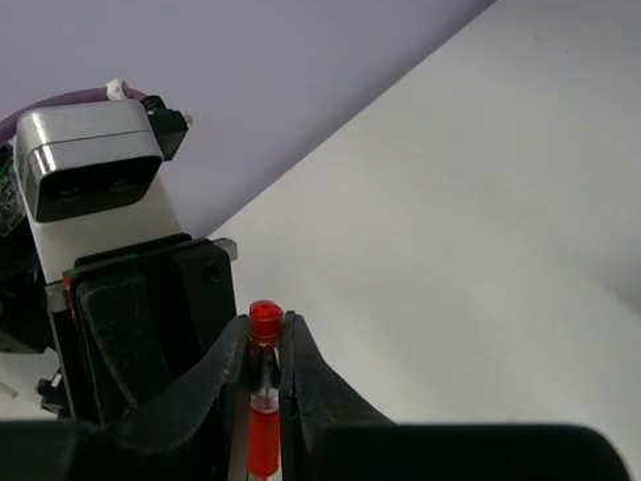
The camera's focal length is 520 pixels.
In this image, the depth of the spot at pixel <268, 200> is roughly 71 centimetres.
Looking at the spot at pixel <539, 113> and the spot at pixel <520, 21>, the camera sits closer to the spot at pixel <539, 113>.
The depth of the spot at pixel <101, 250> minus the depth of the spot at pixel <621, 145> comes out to -27 centimetres.
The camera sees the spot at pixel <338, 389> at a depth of 9 centimetres.
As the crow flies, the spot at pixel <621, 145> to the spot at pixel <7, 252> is 48 centimetres.
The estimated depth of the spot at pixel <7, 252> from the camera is 23 centimetres.
